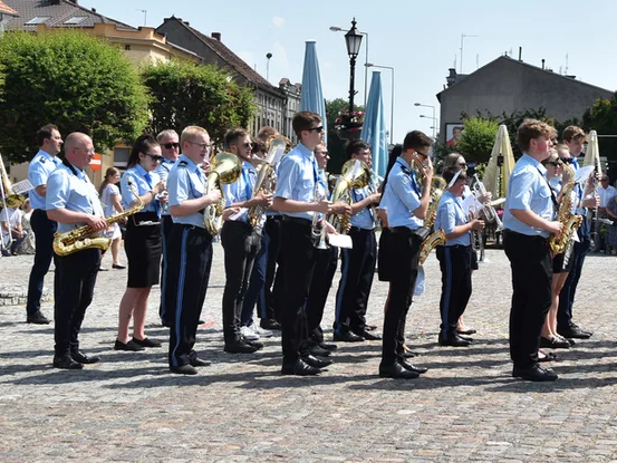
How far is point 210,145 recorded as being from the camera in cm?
987

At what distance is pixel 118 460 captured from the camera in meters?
6.45

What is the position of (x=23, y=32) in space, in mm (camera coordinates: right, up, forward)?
(-11292, 7899, 48412)

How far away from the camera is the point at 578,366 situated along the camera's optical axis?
32.0ft

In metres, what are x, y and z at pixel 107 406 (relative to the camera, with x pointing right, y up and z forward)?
(-1.29, -1.13, 7.99)

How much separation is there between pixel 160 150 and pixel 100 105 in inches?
1477

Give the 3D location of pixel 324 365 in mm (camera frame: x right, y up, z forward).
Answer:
(125, -1049, 9594)

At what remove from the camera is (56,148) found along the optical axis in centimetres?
1113

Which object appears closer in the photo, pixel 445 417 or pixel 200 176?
pixel 445 417

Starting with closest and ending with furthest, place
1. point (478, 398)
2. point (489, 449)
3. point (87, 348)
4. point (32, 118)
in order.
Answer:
point (489, 449)
point (478, 398)
point (87, 348)
point (32, 118)

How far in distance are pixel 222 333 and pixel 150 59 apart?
218 ft

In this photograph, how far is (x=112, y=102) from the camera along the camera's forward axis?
48319 mm

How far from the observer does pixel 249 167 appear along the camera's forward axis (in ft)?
36.6

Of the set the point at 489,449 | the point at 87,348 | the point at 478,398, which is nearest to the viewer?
the point at 489,449

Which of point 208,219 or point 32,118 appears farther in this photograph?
point 32,118

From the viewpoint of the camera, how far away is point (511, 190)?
873cm

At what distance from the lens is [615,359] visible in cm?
1016

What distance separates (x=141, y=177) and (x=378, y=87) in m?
13.5

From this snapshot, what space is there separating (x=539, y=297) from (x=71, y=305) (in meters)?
3.58

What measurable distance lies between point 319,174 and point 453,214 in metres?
1.86

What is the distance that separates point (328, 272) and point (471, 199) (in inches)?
77.2

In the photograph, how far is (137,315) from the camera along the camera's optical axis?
1066 centimetres

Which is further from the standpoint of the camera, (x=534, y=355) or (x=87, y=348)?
(x=87, y=348)
